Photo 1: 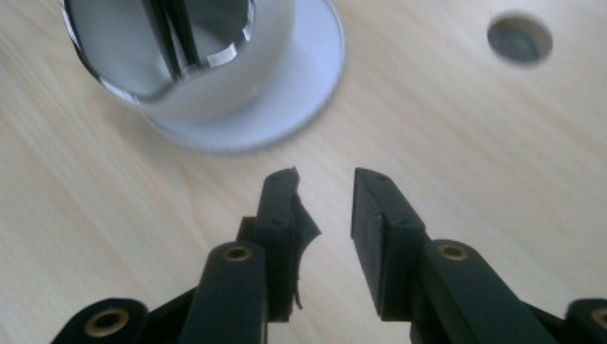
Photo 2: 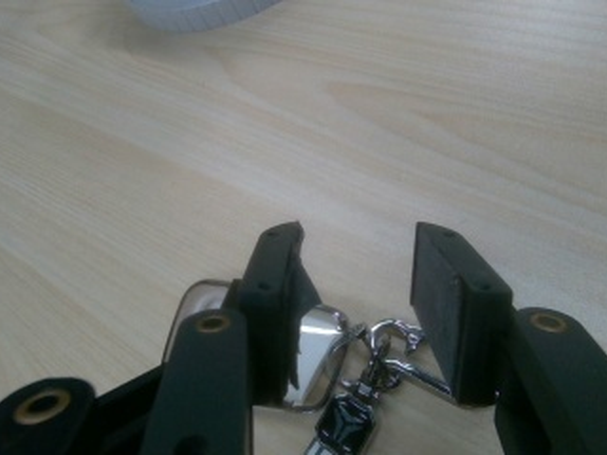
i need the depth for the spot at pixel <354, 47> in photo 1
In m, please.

0.275

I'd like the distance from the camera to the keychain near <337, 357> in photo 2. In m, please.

0.147

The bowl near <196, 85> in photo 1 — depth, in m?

0.186

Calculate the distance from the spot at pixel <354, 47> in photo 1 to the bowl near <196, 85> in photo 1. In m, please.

0.141

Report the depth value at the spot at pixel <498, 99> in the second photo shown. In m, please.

0.171

